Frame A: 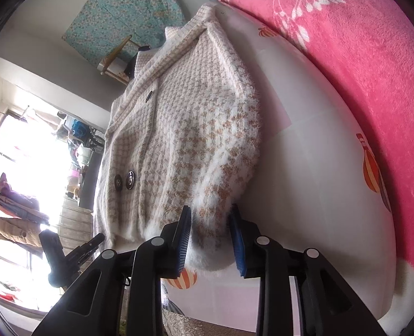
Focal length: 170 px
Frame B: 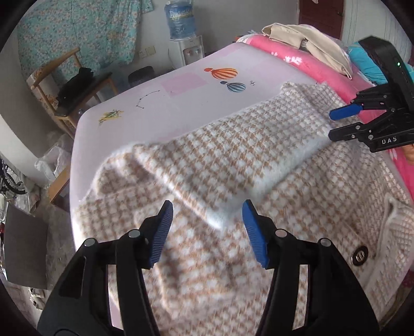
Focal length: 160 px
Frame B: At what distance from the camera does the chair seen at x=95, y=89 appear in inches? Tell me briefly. That's 25.6 inches.
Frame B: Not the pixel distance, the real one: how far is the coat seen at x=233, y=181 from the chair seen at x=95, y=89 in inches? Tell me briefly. Straight line: 36.8 inches.
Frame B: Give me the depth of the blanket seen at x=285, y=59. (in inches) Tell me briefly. Around 13.5 inches.
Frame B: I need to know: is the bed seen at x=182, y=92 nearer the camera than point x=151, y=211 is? No
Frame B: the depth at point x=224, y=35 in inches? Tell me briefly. 51.6 inches.
